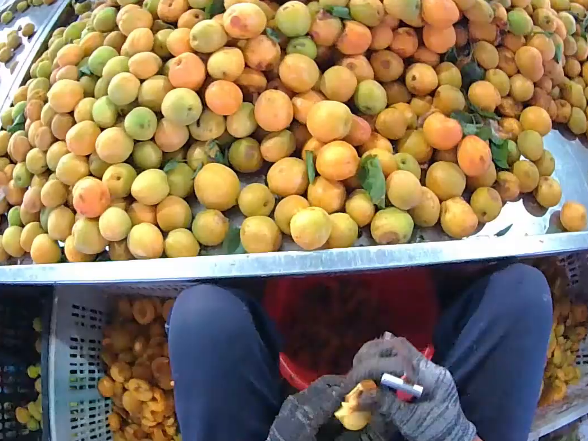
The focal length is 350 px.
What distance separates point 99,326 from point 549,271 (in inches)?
43.24

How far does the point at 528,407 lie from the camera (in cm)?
29.6

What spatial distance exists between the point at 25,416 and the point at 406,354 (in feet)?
3.403

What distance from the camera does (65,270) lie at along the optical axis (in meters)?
0.398

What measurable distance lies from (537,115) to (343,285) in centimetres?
52.9

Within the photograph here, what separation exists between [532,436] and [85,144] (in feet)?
2.843

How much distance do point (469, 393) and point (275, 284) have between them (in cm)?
37.3

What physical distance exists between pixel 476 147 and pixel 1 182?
739mm

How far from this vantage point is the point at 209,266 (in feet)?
1.258

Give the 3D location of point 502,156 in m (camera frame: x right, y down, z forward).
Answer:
(0.299, -0.097, 0.429)

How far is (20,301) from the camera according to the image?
0.753m

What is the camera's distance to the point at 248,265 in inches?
14.88

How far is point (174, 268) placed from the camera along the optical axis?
1.282 ft

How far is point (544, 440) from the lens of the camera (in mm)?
553

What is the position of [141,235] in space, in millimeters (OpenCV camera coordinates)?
(-182, 16, 385)

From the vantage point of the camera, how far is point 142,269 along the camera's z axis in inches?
15.64

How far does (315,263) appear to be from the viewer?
376 mm

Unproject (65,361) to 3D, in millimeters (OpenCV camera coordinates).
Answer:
(-471, 281, 552)
